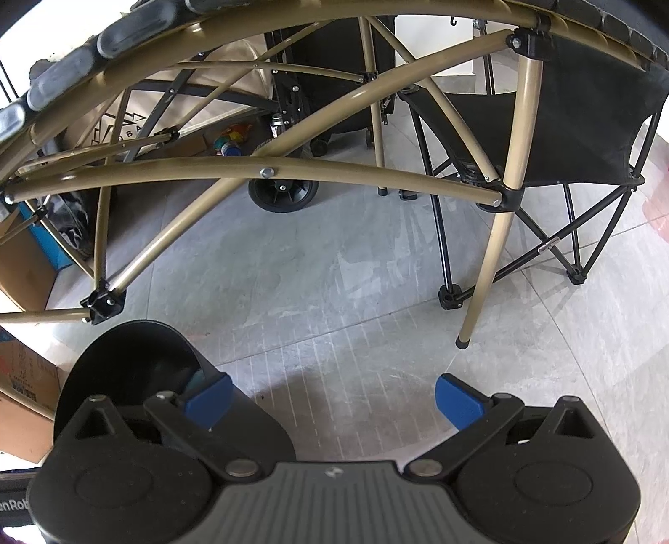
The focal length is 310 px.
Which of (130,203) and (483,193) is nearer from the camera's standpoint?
(483,193)

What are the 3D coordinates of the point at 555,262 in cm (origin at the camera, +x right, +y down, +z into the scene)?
(48.2, -3.3, 56.1)

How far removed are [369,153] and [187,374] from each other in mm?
772

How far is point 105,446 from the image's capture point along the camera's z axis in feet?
0.160

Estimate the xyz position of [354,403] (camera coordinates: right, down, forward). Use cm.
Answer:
(3.0, 20.2, 45.5)

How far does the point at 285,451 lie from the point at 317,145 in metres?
0.799

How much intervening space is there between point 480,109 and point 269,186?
19.28 inches

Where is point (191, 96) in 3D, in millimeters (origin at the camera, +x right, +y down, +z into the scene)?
(-298, -377, 536)

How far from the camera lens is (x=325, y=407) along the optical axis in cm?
45.6

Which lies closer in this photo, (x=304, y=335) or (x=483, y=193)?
(x=483, y=193)

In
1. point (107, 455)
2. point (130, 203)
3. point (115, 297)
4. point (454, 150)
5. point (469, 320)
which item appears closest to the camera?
point (107, 455)

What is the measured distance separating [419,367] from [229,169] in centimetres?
42.0

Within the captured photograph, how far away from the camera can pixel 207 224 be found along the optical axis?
0.789 metres

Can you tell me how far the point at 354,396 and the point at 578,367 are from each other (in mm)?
413

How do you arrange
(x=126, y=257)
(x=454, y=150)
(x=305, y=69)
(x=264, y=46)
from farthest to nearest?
1. (x=126, y=257)
2. (x=264, y=46)
3. (x=305, y=69)
4. (x=454, y=150)

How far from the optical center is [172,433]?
2.45 inches

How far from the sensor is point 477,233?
25.18 inches

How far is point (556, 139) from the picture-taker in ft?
1.225

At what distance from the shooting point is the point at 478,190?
0.786ft

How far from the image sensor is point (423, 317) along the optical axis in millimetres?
532

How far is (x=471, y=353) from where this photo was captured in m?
0.475

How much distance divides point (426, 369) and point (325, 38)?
68.3cm

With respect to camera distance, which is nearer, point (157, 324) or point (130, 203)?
point (157, 324)
